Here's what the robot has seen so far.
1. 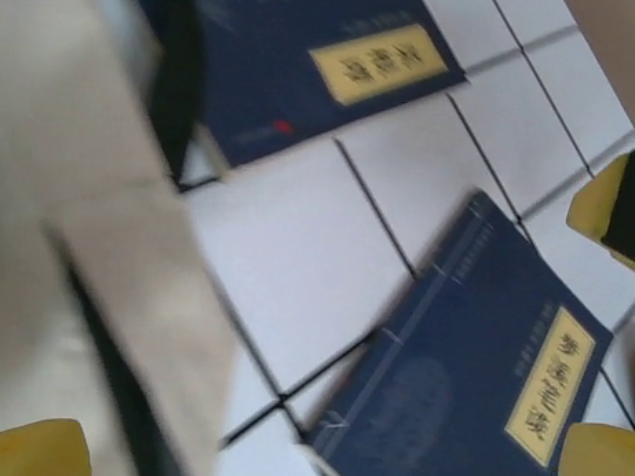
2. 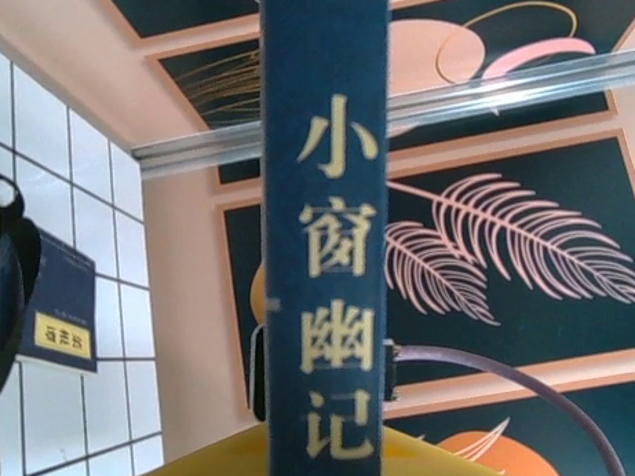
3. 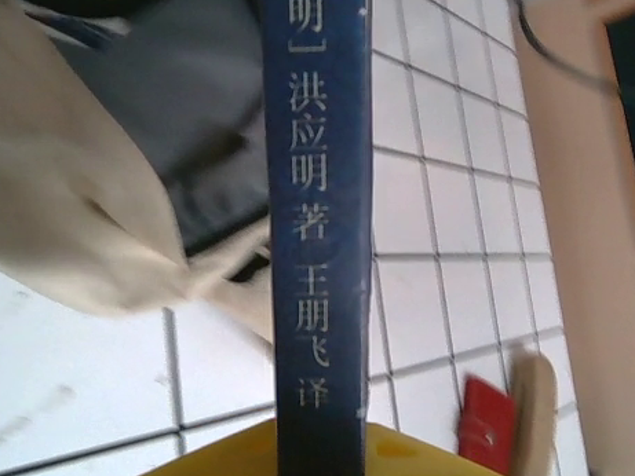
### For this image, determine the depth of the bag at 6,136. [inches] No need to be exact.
~9 in

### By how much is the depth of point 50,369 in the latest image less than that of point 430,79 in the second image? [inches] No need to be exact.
21 in

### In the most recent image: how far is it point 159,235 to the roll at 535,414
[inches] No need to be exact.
~18 in

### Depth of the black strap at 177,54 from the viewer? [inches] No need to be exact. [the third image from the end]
~9 in

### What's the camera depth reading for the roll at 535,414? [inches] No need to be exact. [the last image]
~22 in

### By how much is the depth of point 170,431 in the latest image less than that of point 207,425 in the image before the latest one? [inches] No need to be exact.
19 in

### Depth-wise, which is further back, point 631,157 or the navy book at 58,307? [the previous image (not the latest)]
point 631,157

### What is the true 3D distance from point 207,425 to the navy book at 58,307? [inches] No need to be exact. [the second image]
~13 in

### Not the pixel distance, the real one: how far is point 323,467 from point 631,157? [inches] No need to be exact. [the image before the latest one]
~35 in

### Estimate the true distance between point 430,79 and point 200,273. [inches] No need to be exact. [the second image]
~18 in

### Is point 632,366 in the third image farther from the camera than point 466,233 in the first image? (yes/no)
yes

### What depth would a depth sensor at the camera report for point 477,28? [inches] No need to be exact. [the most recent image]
~28 in

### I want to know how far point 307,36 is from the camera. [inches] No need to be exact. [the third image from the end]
~11 in

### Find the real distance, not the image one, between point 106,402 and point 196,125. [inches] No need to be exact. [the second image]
~17 in

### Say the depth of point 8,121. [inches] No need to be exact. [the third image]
~9 in

